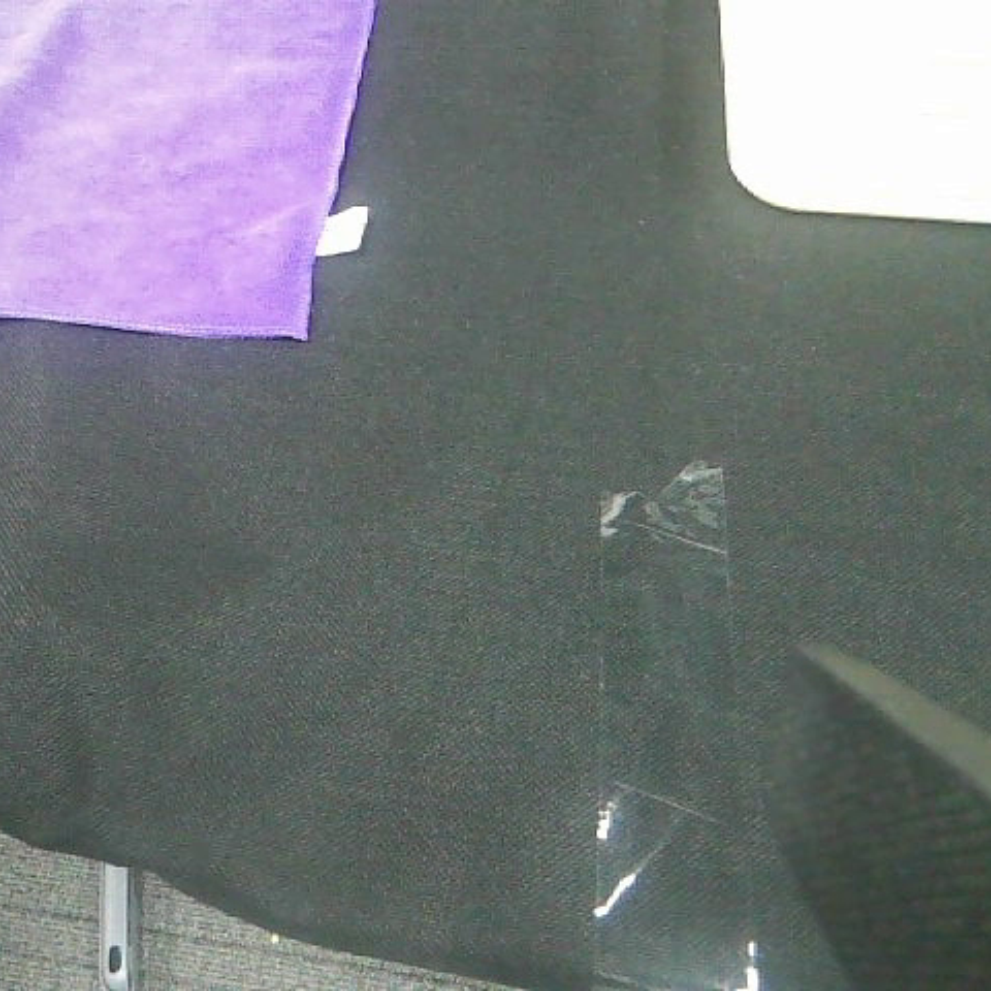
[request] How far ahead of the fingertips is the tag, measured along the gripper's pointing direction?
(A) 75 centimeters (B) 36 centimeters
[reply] B
